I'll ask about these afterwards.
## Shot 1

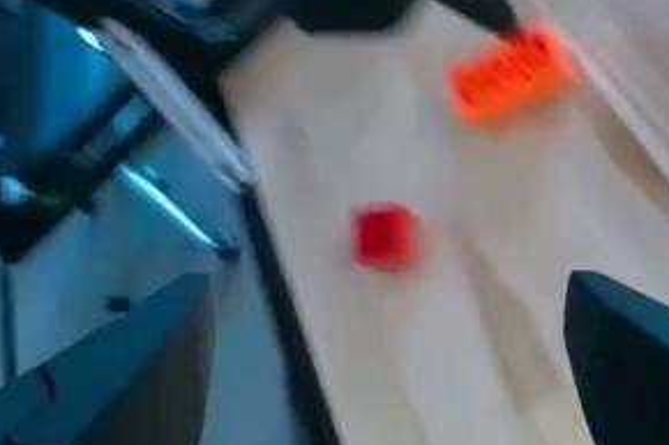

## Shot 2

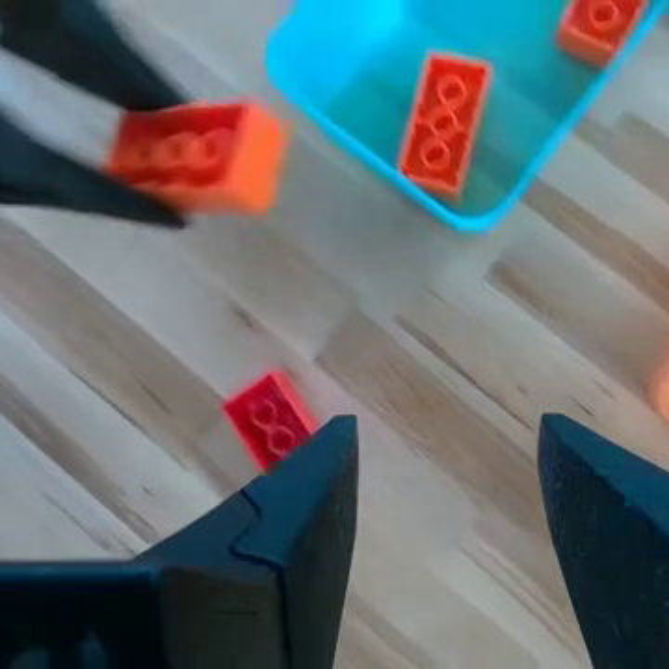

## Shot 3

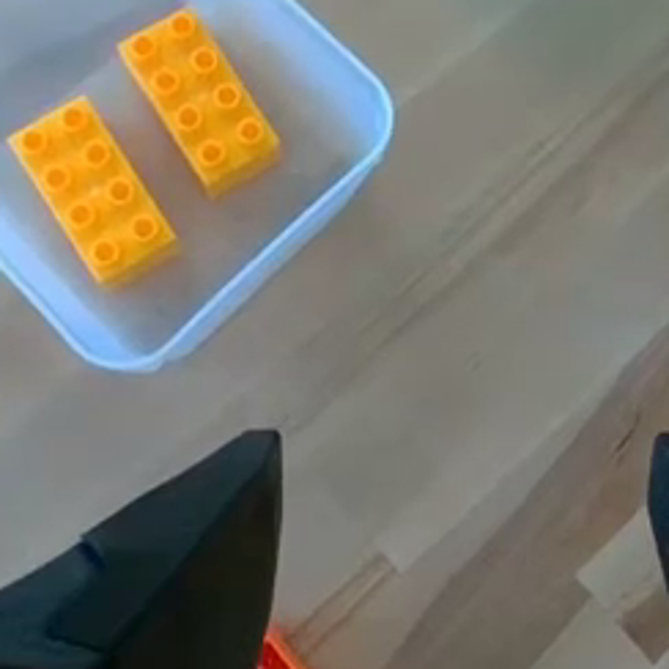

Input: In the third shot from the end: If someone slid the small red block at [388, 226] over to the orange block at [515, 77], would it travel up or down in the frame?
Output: up
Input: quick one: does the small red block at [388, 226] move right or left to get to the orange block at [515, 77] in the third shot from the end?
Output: right
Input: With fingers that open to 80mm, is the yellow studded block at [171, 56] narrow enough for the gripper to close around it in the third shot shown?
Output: yes
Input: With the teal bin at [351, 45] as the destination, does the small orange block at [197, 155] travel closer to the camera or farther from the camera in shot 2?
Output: farther
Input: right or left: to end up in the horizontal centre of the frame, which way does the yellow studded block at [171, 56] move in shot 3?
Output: right
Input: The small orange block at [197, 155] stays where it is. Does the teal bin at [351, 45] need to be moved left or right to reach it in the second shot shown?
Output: left
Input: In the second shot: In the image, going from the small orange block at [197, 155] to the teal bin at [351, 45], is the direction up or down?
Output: up
